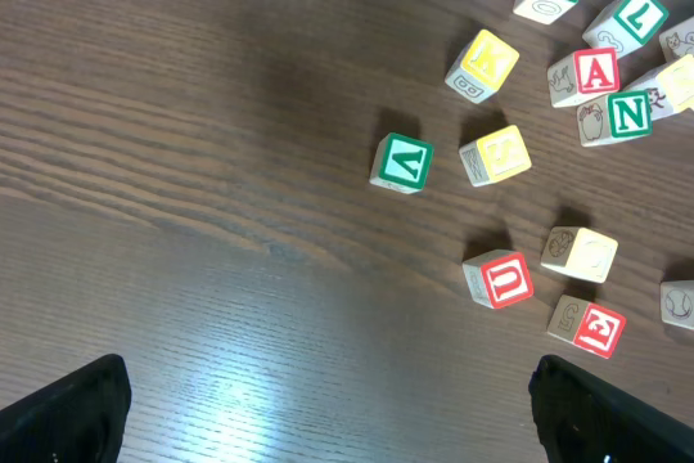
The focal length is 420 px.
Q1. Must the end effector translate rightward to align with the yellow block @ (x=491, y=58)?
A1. Yes

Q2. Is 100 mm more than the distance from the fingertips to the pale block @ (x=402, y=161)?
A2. No

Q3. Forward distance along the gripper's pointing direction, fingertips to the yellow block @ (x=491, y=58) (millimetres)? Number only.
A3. 216

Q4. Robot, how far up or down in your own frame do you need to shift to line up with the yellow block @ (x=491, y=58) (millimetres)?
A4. 55 up

